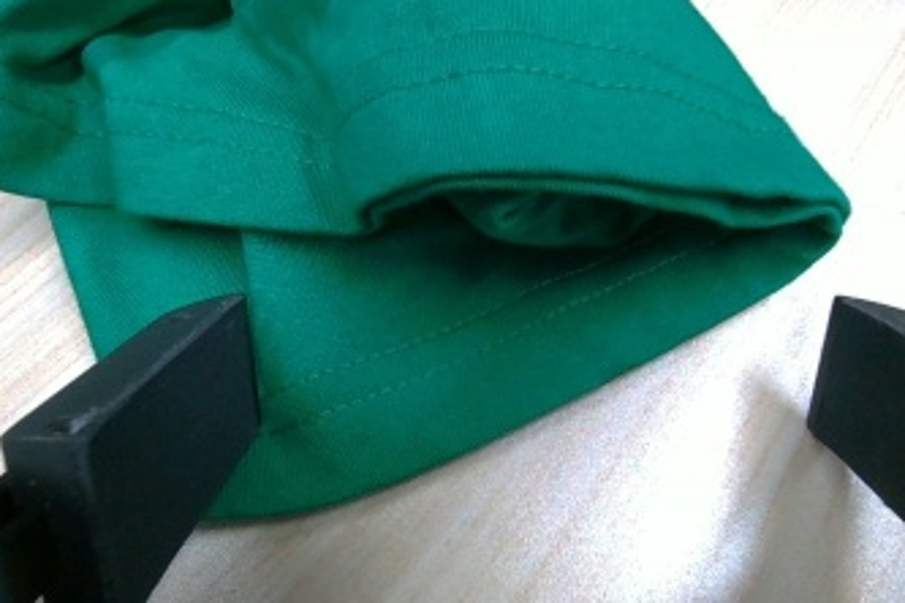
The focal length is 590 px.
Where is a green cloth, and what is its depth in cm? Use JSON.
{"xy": [449, 148], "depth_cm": 7.4}
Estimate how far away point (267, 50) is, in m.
0.099
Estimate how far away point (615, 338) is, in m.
0.101
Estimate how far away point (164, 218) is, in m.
0.094
